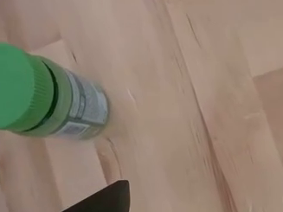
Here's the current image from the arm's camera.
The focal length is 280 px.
* **lateral move to align with the green-capped bottle @ (7, 86):** 9.5cm left
* **the green-capped bottle @ (7, 86) along-axis offset from the gripper tips:** 3.9cm
* **the green-capped bottle @ (7, 86) vertical displacement from end effector boresight, wrist camera:** 3.4cm up
